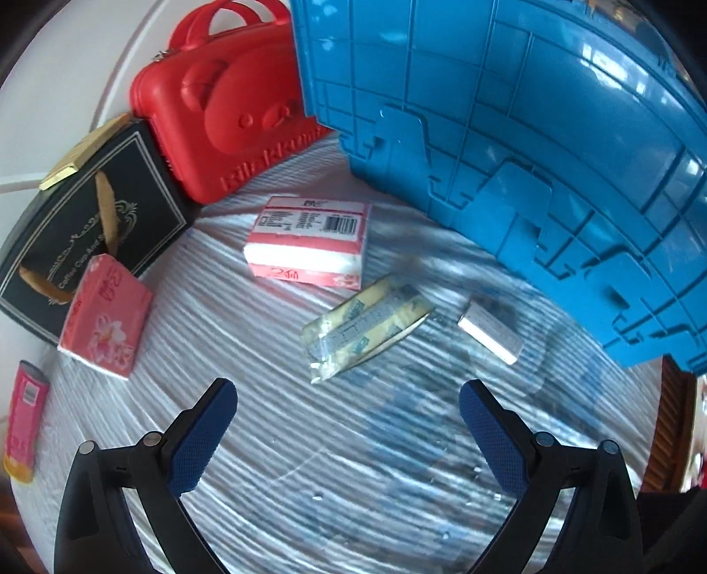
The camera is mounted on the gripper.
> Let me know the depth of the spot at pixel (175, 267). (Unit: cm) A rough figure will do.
30 centimeters
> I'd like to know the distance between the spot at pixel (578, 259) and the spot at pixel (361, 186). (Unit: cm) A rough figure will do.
29 centimeters
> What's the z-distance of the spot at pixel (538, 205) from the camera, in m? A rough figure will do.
0.17 meters
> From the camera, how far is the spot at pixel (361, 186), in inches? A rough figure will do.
14 inches
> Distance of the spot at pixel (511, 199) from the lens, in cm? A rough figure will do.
18 centimeters
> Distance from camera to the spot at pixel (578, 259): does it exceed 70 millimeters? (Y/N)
Y
